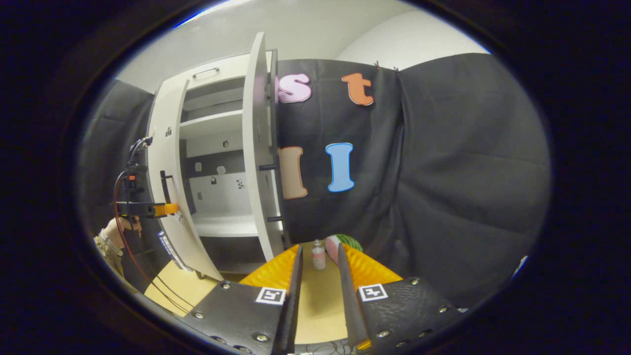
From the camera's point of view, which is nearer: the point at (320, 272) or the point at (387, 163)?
point at (320, 272)
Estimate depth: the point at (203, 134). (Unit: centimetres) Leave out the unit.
49.1
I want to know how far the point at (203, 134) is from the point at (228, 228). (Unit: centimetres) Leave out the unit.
42.5
